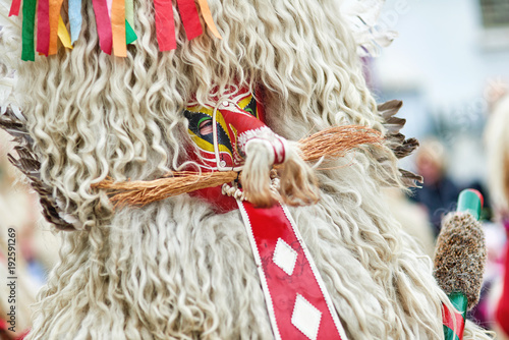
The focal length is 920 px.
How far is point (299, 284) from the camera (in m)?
1.519
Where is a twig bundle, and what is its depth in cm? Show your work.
Pixel: (216, 178)
Endpoints: (110, 199), (379, 133)
Size in the image = √((379 - 110)² + (199 - 133)²) = 277 px
True size ≈ 47.0 cm
Distance = focal length × true size / size in the image = 920 × 47.0 / 277 = 156.1 cm
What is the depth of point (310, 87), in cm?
162.7
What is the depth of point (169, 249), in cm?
152.5
